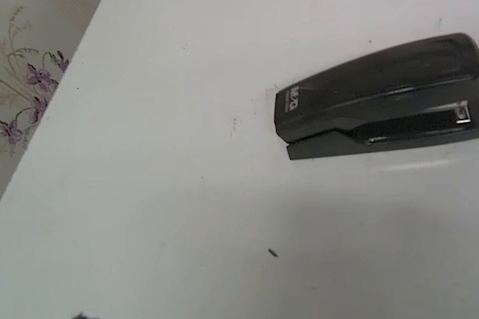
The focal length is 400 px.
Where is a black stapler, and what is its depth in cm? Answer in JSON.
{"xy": [379, 97], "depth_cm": 18.5}
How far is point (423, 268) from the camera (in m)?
0.175
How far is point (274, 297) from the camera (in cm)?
18.8
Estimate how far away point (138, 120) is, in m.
0.287
